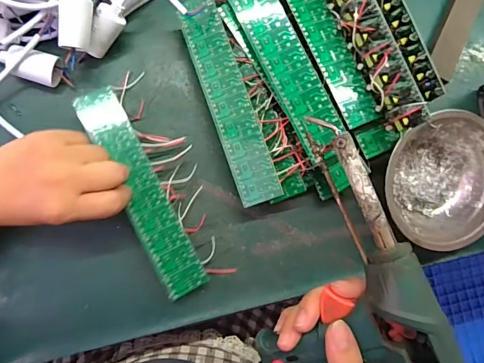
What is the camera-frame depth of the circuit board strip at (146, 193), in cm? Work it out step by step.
Opposite edges: (89, 92), (190, 291)
Actual size across the line of sight ~ 20.7 cm
Size in the image = sqrt((190 - 89)**2 + (291 - 92)**2) = 223 px
Focal length ~ 380 px
Depth = focal length * actual size / size in the image = 380 * 20.7 / 223 = 35.3 cm
